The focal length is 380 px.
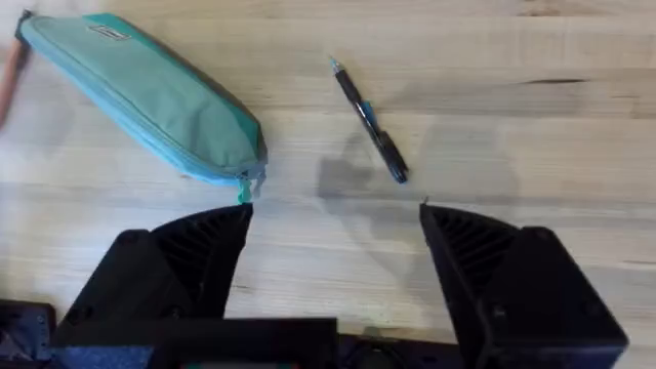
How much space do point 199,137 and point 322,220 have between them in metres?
0.153

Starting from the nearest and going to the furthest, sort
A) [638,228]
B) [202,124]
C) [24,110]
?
[202,124] < [638,228] < [24,110]

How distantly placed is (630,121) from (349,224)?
0.941 ft

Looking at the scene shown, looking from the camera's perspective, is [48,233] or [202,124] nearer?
[202,124]

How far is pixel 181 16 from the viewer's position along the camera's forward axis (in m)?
0.391

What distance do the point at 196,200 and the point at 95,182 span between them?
0.402 feet

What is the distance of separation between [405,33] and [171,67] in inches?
8.95

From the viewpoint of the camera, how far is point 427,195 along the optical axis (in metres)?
0.386

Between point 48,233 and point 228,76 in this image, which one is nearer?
point 228,76

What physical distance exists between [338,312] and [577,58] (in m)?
0.349

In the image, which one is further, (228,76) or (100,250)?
(100,250)

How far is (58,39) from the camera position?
320mm

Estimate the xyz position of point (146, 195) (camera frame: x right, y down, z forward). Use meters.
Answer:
(-0.212, 0.018, 0.426)

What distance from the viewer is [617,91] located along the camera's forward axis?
0.350 meters

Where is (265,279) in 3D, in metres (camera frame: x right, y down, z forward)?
(-0.075, 0.113, 0.423)

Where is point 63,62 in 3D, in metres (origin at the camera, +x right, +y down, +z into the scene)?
(-0.224, -0.097, 0.311)

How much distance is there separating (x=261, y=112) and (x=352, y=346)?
0.886ft

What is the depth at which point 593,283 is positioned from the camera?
0.378 meters

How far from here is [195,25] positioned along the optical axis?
1.280ft

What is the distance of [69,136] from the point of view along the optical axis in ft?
1.400

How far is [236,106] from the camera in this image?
15.59 inches

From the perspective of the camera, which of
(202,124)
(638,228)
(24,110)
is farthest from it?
(24,110)

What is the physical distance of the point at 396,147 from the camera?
0.383 m
